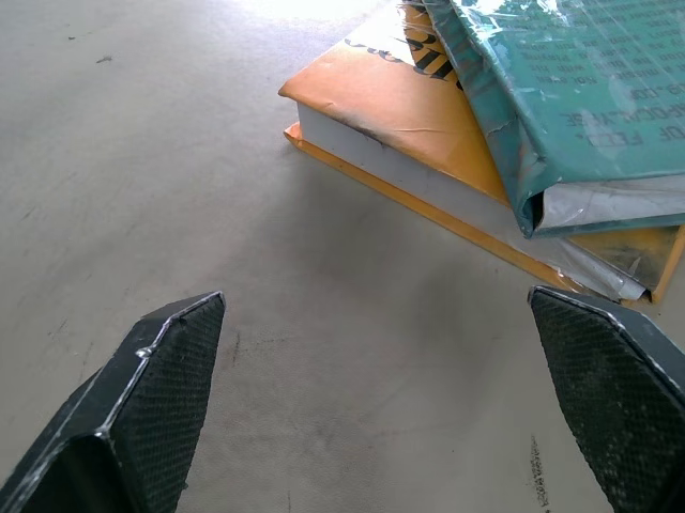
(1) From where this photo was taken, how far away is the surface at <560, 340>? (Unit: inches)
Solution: I'd estimate 3.4 inches.
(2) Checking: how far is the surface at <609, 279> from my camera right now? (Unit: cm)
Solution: The camera is 13.1 centimeters from the surface at <609, 279>.
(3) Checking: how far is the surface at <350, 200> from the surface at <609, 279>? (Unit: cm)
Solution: roughly 9.1 centimeters
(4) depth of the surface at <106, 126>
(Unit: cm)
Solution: Roughly 19.5 centimeters from the viewpoint.
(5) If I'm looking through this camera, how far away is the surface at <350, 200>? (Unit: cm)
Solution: It's 16.4 centimeters away.
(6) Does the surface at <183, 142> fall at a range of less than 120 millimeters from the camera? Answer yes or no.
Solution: no
